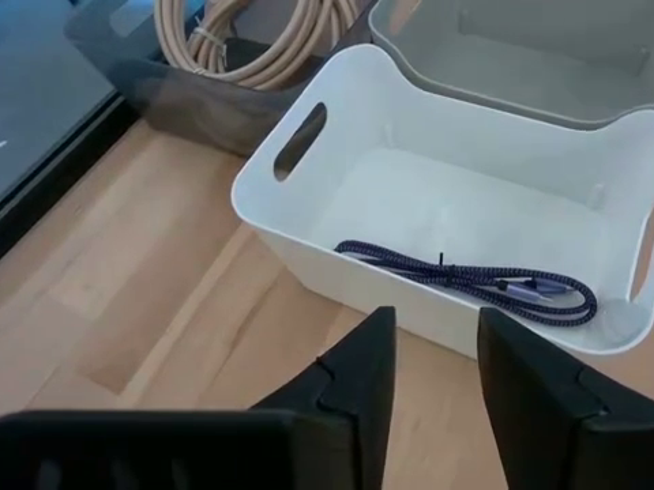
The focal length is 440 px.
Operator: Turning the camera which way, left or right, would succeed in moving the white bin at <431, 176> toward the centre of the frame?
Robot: Right.
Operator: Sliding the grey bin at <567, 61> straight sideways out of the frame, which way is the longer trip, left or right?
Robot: Left.
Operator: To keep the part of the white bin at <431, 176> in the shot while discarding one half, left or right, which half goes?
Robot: Left.
